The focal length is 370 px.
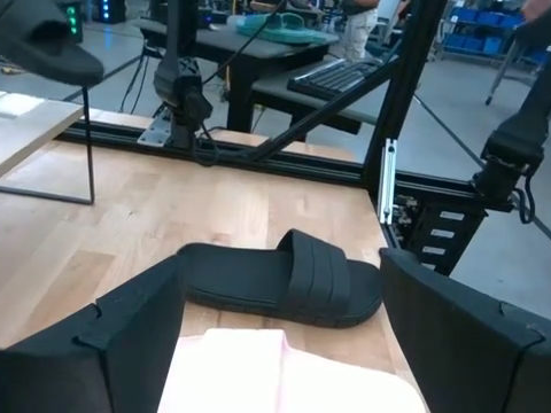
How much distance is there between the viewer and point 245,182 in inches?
26.46

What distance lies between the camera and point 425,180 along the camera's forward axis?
0.779 m

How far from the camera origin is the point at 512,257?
7.074 feet

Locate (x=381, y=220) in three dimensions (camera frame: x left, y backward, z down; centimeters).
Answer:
(-17.7, -63.8, 2.4)

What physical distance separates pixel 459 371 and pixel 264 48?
3.626ft

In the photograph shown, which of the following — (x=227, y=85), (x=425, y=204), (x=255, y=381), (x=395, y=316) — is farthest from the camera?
(x=227, y=85)

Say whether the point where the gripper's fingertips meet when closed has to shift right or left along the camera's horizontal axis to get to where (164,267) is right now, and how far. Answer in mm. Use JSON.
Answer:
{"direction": "left", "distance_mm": 32}

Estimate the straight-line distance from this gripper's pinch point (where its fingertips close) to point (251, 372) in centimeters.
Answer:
20.6

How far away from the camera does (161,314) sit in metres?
0.081

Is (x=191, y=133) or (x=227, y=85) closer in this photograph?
(x=191, y=133)

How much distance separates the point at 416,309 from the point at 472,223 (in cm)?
76.3

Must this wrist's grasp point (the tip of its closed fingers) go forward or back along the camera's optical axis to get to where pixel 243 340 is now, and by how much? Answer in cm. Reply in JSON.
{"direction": "forward", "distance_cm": 20.4}

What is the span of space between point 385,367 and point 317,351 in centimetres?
6.9

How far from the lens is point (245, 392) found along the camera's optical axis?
268 millimetres

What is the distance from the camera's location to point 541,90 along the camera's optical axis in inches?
25.13

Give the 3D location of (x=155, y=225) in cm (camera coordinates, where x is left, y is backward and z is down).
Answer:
(17.3, -52.2, 2.7)

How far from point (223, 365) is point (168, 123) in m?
0.601

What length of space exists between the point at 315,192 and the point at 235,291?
33.4cm

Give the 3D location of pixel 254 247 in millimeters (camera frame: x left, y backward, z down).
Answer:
(31, -517, 57)

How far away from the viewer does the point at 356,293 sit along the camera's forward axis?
42.4 cm

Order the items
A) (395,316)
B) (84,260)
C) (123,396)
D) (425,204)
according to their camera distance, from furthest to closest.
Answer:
(425,204)
(84,260)
(395,316)
(123,396)

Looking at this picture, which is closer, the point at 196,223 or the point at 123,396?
the point at 123,396

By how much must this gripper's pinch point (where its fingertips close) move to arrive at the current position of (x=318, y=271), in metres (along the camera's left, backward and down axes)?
(-0.042, -0.296, 0.050)

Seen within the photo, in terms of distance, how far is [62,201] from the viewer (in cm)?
53.1

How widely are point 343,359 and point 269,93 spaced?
788 millimetres

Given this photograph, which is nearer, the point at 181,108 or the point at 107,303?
the point at 107,303

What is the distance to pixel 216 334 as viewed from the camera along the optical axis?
31.8 cm
